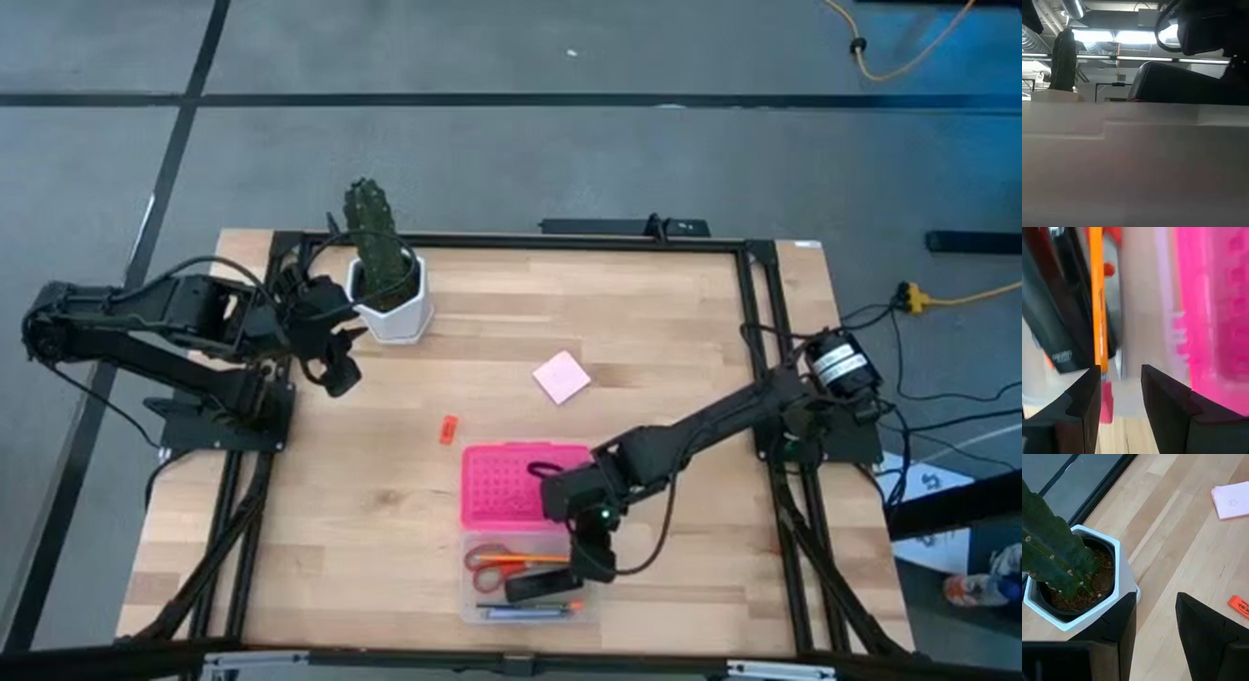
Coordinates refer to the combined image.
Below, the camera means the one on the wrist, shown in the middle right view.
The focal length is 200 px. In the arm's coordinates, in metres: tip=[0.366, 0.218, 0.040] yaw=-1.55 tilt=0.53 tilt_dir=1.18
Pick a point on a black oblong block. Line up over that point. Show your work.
Black oblong block: pixel (1055, 321)
Where the gripper would land: (1149, 359)
Error right in the image ≈ -0.046 m
Error up in the image ≈ 0.028 m
Image right, in the arm's axes = (cos(yaw), sin(yaw)) = (cos(-1.55), sin(-1.55)) = (0.021, -1.000)
Image up, in the arm's axes = (-sin(yaw), cos(yaw)) = (1.000, 0.021)
Move = error right * image right + error up * image up = -0.046 * (0.021, -1.000) + 0.028 * (1.000, 0.021) = (0.027, 0.047) m
New position = tip + move = (0.366, 0.218) + (0.027, 0.047) = (0.393, 0.265) m
Length of the move = sqrt(0.027^2 + 0.047^2) = 0.054 m
Lined up to begin with (within 0.02 m)? 0.054 >= 0.02, so no
